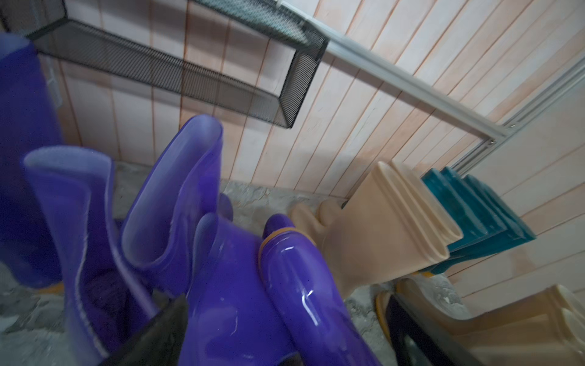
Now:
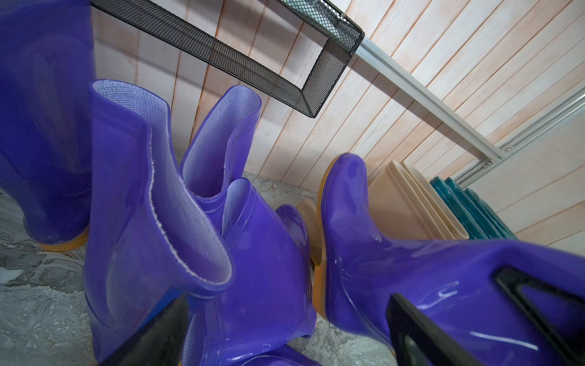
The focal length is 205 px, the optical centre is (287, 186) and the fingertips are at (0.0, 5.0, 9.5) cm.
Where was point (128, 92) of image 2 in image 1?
[68, 154]
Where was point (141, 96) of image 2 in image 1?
[83, 155]
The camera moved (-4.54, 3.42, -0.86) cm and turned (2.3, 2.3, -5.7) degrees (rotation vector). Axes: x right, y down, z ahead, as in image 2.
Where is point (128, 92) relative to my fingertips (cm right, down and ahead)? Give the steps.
Same point in image 1: (68, 154)
Lens distortion: small
Corrected for the turn = (68, 154) rotated by (-2.3, -2.3, 5.7) degrees = (56, 138)
Disparity in x = 56 − 128 = -72 px
Pixels from centre = 56 − 287 = -231 px
Depth = (focal length × move right − pixels from centre × move ahead) ÷ disparity = (205 × (-4.54) − (-231) × (-0.86)) ÷ (-72) = (-930.7 − 198.66) ÷ (-72) = -1129.36 ÷ (-72) = 15.7 cm
Right of the camera ≈ -12.2 cm
Down from the camera ≈ -6.8 cm
Offset = (right, down, depth) − fingertips = (-12.2, -6.8, 15.7) − (0.0, 5.0, 9.5) = (-12.2, -11.8, 6.2) cm
Between the fingers? no
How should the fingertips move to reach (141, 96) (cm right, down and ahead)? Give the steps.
Same point in image 1: (83, 155)
Lens distortion: small
Corrected for the turn = (83, 155) rotated by (-2.3, -2.3, 5.7) degrees = (71, 141)
Disparity in x = 71 − 141 = -70 px
Pixels from centre = 71 − 287 = -216 px
Depth = (focal length × move right − pixels from centre × move ahead) ÷ disparity = (205 × (-4.54) − (-216) × (-0.86)) ÷ (-70) = (-930.7 − 185.76) ÷ (-70) = -1116.46 ÷ (-70) = 15.9 cm
Right of the camera ≈ -11.3 cm
Down from the camera ≈ -6.6 cm
Offset = (right, down, depth) − fingertips = (-11.3, -6.6, 15.9) − (0.0, 5.0, 9.5) = (-11.3, -11.6, 6.4) cm
Between the fingers? no
